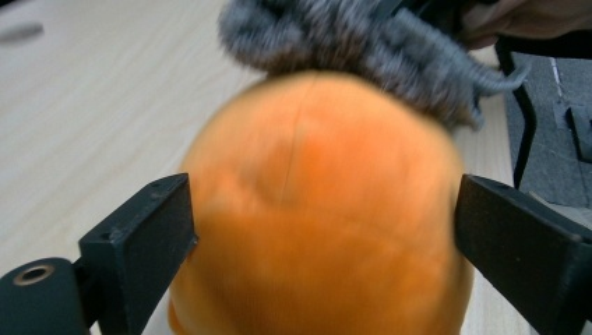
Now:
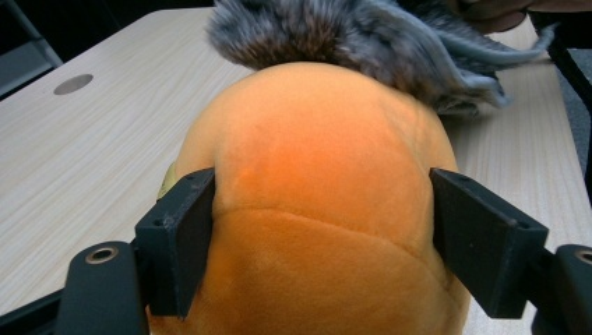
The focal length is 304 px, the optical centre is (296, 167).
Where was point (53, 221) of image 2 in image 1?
[8, 181]
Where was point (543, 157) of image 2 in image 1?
[486, 147]
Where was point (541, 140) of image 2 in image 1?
[485, 132]
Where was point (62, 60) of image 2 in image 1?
out of view
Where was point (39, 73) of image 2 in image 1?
out of view
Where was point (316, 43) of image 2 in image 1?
moved
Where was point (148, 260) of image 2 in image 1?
on the gripper
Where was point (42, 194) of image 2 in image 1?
out of view
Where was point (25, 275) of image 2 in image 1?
out of view
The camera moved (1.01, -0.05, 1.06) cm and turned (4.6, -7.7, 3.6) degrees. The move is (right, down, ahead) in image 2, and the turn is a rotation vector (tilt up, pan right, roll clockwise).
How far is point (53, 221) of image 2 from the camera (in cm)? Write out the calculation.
In image 1: (8, 181)
Lens distortion: small
Without the rotation = (8, 181) rotated by (-4.6, 7.7, -3.6) degrees = (77, 218)
Disparity in x = 77 - 53 = 24 px
Pixels from centre = 77 - 296 = -219 px
Depth = (focal length · move right - pixels from centre · move ahead) / disparity = (304 · 1.01 - (-219) · 1.06) / 24 = (307.04 - (-232.14)) / 24 = 539.18 / 24 = 22.5 cm
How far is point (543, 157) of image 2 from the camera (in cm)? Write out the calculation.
In image 1: (486, 147)
Lens distortion: small
Without the rotation = (486, 147) rotated by (-4.6, 7.7, -3.6) degrees = (546, 156)
Disparity in x = 546 - 543 = 3 px, too small to triangulate
Depth by eye ≈ 18.7 cm
